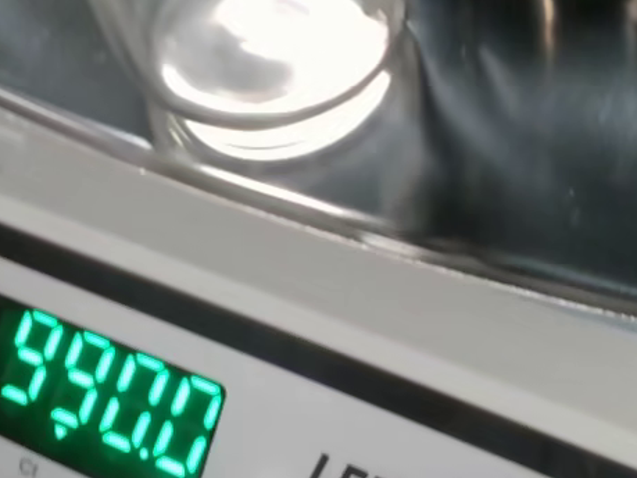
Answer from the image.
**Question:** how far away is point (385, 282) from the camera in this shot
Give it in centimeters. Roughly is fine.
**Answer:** Around 14 centimeters.

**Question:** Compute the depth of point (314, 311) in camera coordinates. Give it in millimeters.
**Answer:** Close to 141 millimeters.

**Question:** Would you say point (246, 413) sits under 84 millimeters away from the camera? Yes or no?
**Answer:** no

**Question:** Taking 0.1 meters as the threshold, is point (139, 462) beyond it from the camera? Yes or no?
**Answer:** yes

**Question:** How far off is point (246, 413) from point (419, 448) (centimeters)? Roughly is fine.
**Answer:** Around 3 centimeters, point to point.

